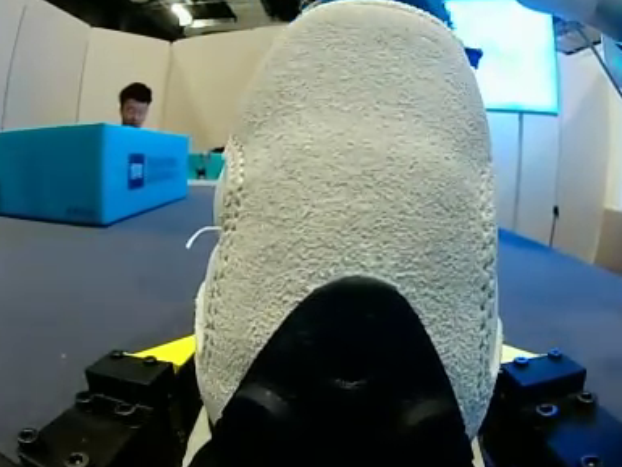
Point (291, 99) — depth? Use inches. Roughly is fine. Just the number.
3
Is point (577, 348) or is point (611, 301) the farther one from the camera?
point (611, 301)
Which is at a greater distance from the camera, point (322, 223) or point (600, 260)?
point (600, 260)
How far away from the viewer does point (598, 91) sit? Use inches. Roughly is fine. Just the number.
78
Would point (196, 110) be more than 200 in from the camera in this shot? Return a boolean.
false
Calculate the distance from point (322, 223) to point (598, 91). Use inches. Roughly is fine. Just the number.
132
